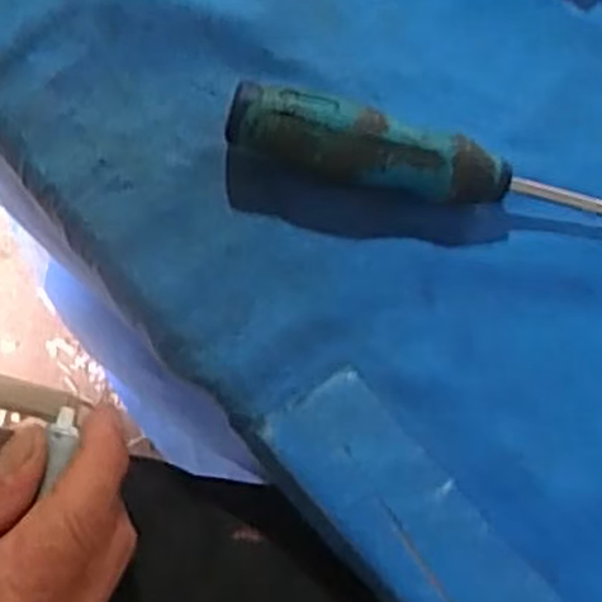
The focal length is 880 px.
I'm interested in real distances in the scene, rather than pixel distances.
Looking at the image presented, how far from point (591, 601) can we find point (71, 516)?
0.17 metres

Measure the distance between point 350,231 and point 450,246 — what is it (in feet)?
0.12

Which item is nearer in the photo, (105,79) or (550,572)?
(550,572)

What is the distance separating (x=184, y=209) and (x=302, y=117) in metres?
0.06

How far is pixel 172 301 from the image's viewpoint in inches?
12.71

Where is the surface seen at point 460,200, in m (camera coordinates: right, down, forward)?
(0.059, -0.039, 0.344)

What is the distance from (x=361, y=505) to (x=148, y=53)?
193mm

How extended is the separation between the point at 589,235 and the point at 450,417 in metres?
0.09

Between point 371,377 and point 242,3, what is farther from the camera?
point 242,3

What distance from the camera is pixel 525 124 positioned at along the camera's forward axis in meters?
0.38

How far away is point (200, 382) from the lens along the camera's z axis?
319 mm

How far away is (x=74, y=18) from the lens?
1.136 ft

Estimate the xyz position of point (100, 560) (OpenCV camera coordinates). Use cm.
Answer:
(-6.4, 8.1, 27.9)

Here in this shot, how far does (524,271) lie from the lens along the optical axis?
34.8cm

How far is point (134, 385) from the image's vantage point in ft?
1.79

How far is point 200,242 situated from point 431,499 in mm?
121

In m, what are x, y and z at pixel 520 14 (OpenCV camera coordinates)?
(0.095, -0.127, 0.396)

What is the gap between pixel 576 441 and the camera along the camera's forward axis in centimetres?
32.9

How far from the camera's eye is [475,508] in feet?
1.03

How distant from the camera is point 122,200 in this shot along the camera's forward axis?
13.10 inches

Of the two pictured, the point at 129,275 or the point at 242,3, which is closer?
the point at 129,275
